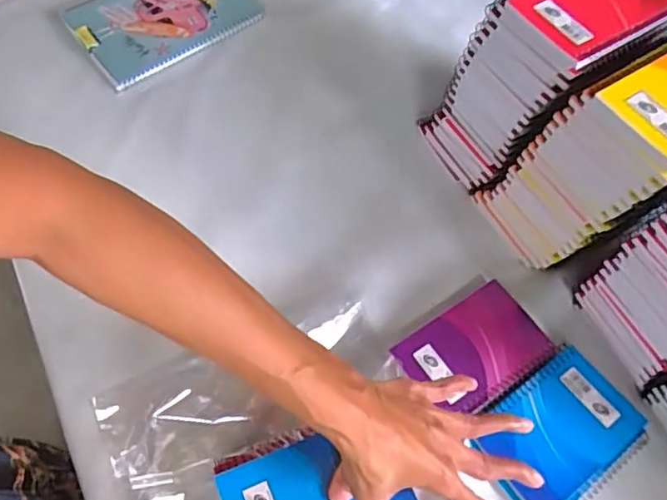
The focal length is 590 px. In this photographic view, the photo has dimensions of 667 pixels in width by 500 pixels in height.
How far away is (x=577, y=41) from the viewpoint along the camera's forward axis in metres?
0.494

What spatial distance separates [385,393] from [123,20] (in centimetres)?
57.3

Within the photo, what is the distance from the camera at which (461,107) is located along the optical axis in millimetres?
625

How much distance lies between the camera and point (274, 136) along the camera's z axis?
2.165 ft

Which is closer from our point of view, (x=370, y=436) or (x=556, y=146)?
(x=370, y=436)

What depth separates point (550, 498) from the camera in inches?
20.51

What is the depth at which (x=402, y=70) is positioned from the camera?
0.714 meters

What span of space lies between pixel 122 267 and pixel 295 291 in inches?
11.51

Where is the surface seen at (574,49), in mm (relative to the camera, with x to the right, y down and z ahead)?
(191, -163, 488)

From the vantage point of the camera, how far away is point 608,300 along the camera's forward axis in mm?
563

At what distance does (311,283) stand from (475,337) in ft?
0.511

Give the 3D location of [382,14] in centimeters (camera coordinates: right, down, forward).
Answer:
(6.6, -32.0, 78.4)

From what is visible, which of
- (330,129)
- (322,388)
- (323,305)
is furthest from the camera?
(330,129)

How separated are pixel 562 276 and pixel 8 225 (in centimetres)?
51.5

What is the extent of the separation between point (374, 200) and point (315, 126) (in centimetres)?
10.9

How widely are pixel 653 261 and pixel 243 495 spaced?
0.359m

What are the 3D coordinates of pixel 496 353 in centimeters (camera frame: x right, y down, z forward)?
(14.3, 9.1, 56.6)

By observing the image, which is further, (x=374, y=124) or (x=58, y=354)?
(x=374, y=124)

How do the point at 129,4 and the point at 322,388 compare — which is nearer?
the point at 322,388

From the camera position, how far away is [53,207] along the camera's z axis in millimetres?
277

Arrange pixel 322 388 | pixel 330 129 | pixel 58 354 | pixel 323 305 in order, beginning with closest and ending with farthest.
1. pixel 322 388
2. pixel 58 354
3. pixel 323 305
4. pixel 330 129

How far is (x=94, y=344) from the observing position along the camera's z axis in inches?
19.70

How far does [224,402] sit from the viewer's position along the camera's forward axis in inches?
20.01
